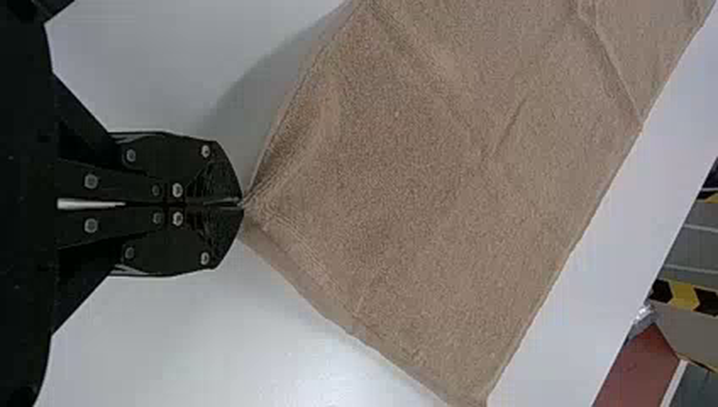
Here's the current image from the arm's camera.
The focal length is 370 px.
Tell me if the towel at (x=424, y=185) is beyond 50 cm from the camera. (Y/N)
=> N
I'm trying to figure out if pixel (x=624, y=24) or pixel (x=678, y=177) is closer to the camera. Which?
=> pixel (x=624, y=24)
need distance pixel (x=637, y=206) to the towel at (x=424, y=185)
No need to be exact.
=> 33 cm
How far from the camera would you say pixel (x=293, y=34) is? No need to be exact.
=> 27 cm
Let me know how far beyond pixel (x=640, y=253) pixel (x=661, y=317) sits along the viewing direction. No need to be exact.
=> 156 cm
